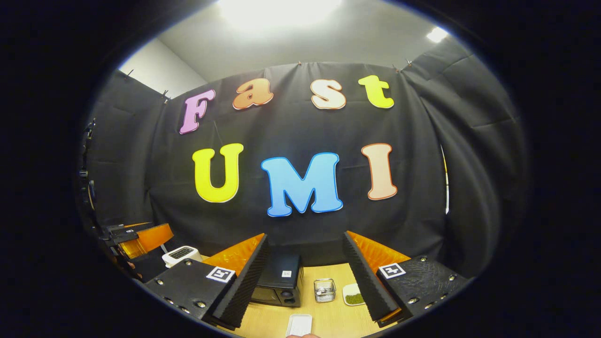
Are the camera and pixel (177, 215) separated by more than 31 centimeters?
Yes.

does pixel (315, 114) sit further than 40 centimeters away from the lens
Yes.

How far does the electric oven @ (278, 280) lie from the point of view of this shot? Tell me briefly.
About 36.4 centimeters from the camera.

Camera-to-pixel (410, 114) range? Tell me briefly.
64.7 centimeters.

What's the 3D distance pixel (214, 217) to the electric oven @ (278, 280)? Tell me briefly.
About 48.4 centimeters.

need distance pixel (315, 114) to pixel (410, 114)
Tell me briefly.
I'd say 57.2 centimeters.

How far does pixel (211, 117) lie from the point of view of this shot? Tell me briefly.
It's roughly 69.2 centimeters from the lens.

